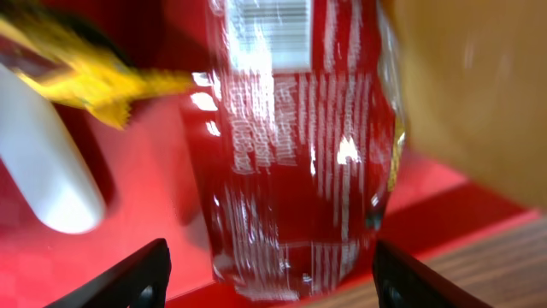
- Ignoring left-right and up-down, how far ahead of the fingers along the gripper's axis is the white spoon at (43,171)?
- 0.2 in
- What's the planar correction from the current tool axis to the white spoon at (43,171)?
(A) right by 2.9 in, up by 1.1 in
(B) left by 2.9 in, down by 1.1 in
(C) left by 2.9 in, up by 1.1 in
(D) right by 2.9 in, down by 1.1 in
- (C)
